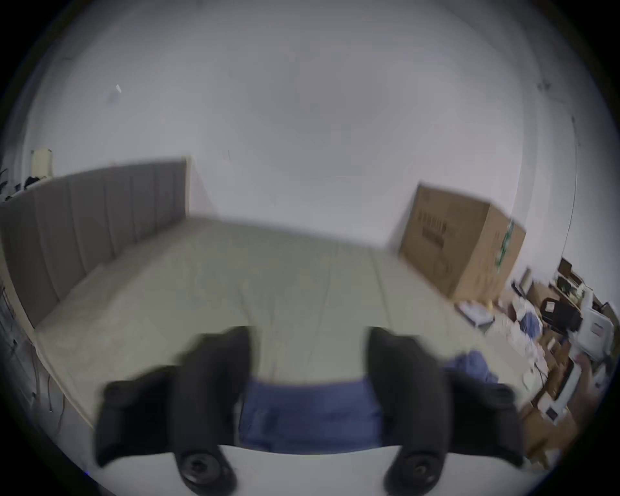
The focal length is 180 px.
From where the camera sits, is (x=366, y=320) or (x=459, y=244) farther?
(x=459, y=244)

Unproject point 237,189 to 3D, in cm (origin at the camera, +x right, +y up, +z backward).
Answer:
(-45.2, 36.9, -104.6)

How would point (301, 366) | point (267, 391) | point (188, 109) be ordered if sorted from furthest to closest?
point (188, 109) > point (301, 366) > point (267, 391)

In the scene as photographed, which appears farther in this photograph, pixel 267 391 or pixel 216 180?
pixel 216 180

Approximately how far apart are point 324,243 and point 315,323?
62.9 cm

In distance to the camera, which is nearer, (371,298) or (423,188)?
(371,298)

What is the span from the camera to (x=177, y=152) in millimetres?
894

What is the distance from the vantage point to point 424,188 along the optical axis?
1.017 metres

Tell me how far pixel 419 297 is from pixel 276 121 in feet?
3.888

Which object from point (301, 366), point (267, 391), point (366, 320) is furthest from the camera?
point (366, 320)

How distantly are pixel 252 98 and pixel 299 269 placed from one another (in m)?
1.018

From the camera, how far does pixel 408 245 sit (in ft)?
3.742

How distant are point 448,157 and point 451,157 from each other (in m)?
0.031

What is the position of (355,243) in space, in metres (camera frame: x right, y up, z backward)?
(0.294, 0.036, -1.179)

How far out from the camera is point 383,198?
3.651 ft

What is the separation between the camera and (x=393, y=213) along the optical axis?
115.7 cm

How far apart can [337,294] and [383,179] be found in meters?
0.837

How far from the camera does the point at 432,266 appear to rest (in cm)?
85.8

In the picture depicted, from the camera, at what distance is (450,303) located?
2.287 ft

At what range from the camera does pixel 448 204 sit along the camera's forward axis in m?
0.784

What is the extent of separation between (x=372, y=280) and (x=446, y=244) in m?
0.460

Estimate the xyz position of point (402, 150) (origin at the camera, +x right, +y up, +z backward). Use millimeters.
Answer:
(592, 635, -982)

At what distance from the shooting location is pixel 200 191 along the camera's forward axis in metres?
1.026
